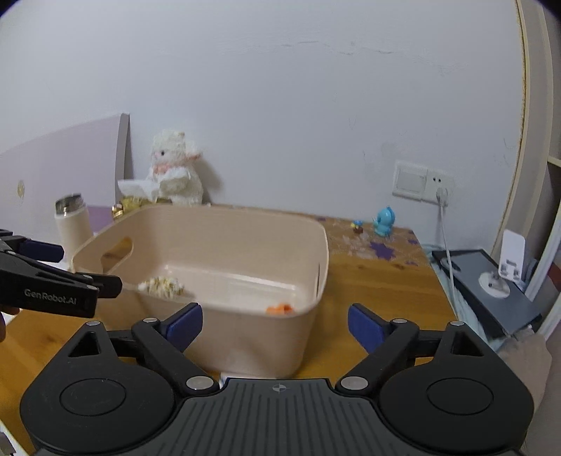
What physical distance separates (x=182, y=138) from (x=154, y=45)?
32.4 centimetres

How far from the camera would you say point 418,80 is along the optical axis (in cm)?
45.8

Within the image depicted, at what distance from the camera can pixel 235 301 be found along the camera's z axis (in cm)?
35.8

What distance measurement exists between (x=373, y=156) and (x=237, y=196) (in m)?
0.364

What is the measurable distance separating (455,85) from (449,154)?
7.16 inches

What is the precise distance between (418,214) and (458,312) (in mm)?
282

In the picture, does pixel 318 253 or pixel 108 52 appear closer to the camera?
pixel 318 253

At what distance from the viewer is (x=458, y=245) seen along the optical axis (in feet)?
2.053

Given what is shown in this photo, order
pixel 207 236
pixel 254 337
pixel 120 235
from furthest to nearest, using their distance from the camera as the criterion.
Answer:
pixel 207 236
pixel 120 235
pixel 254 337

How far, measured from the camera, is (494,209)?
554mm

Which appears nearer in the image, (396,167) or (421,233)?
(396,167)

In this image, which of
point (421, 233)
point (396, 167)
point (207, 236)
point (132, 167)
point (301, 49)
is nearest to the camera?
point (207, 236)

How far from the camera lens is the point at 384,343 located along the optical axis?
7.6 centimetres

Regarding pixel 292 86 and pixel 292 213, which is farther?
pixel 292 213

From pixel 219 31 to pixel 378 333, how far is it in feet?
2.324

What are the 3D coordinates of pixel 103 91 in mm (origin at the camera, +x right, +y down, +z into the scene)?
(-560, -488, 579)

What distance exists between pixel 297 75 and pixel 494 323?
683mm

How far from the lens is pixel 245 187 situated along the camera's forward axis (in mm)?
667

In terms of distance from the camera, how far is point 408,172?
1.863 feet

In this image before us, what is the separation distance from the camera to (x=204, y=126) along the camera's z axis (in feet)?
1.982

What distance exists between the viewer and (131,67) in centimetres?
53.7

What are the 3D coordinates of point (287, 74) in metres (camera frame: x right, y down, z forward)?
(0.017, -0.398, 0.513)

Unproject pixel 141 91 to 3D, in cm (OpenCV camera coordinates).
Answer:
(-39.5, -44.0, 57.3)
